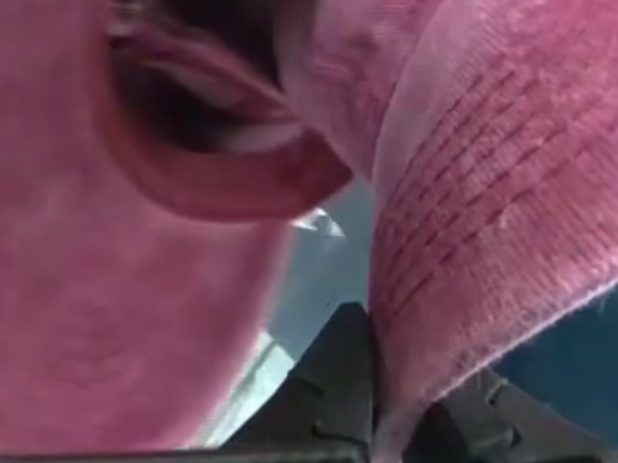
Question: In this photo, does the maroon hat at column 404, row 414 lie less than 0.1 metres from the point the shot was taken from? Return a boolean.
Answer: true

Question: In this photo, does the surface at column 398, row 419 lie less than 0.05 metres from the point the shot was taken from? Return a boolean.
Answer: false

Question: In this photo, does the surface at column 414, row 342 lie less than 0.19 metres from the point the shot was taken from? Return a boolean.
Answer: true

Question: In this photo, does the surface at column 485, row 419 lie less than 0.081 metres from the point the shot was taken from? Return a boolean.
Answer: true

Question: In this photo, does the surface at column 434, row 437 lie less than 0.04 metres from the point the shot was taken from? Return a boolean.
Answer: false

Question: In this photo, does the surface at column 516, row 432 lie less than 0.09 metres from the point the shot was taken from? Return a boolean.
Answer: true

